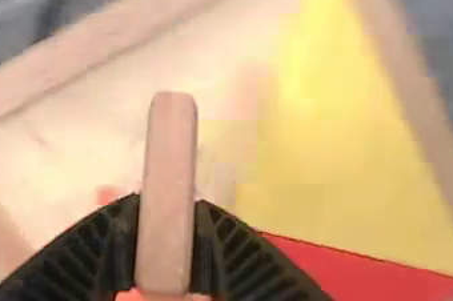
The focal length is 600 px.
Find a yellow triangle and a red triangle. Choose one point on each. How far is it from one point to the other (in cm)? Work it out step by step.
Yellow triangle: pixel (340, 176), depth ≈ 15.4 cm
Red triangle: pixel (381, 293), depth ≈ 16.5 cm
Difference across the image ≈ 3.6 cm
Depth difference = 16.5 - 15.4 = 1.1 cm
Straight-line distance = sqrt(difference across the image^2 + depth difference^2) = sqrt(3.6^2 + 1.1^2) = 3.8 cm
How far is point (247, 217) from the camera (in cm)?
15.5
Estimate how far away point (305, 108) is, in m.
0.148
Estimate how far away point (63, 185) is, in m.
0.155
